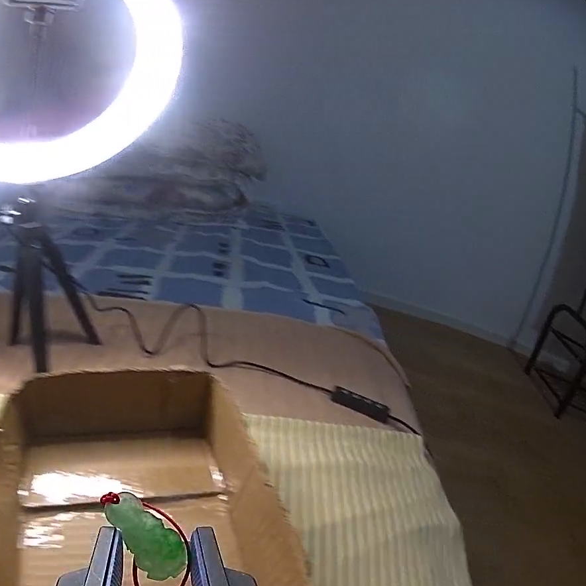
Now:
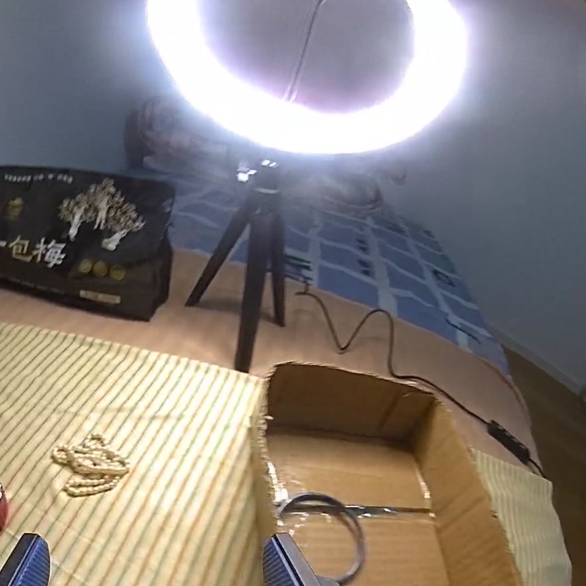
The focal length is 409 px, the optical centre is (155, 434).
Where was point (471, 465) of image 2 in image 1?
[248, 438]
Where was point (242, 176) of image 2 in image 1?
[6, 218]
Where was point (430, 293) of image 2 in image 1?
[292, 279]
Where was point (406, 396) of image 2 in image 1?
[174, 383]
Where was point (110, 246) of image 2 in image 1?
out of view
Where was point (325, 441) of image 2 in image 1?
[101, 443]
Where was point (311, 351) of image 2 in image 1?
[119, 361]
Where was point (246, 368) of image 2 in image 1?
hidden
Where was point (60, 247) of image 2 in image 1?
out of view
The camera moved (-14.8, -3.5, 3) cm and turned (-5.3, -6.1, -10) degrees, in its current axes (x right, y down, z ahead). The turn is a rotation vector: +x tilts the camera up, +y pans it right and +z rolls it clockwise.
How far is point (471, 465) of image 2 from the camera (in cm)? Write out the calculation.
Match in image 1: (248, 438)
Lens distortion: too large to triangulate
Estimated depth ≈ 24.1 cm
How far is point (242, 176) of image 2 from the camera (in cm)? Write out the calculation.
Match in image 1: (6, 218)
Lens distortion: too large to triangulate
Estimated depth ≈ 30.7 cm
